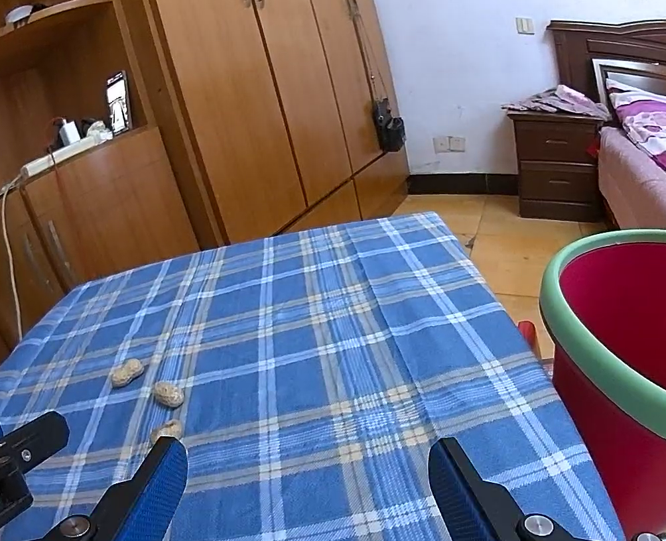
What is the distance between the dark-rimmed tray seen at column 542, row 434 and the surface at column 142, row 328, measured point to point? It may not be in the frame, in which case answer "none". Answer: none
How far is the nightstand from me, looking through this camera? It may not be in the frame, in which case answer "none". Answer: In camera coordinates, the nightstand has a depth of 166.4 cm.
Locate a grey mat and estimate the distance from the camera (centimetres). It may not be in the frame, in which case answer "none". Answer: none
